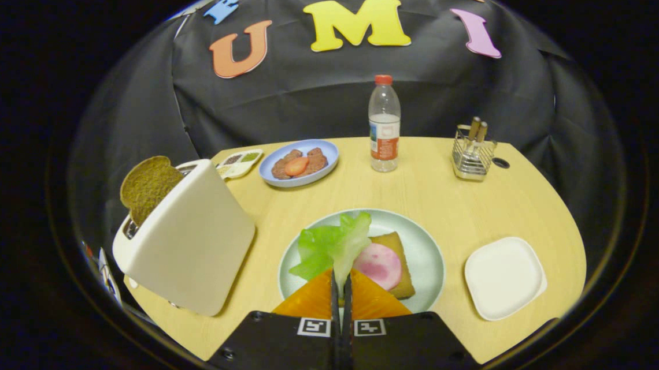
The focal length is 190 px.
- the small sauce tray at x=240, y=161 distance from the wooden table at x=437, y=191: 54 centimetres
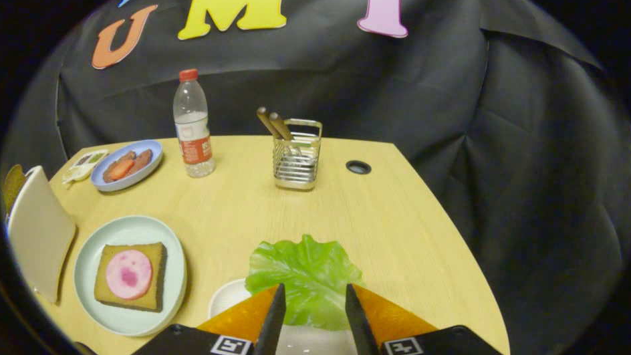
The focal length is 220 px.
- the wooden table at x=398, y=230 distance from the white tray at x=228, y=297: 26 centimetres
